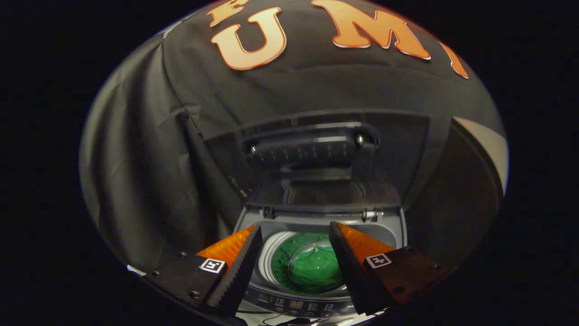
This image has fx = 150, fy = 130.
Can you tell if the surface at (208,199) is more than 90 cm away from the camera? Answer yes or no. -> no
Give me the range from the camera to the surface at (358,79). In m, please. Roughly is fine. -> Looking through the camera, the surface at (358,79) is about 0.36 m away.
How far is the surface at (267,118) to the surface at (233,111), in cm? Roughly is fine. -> The direct distance between the surface at (267,118) and the surface at (233,111) works out to 17 cm.
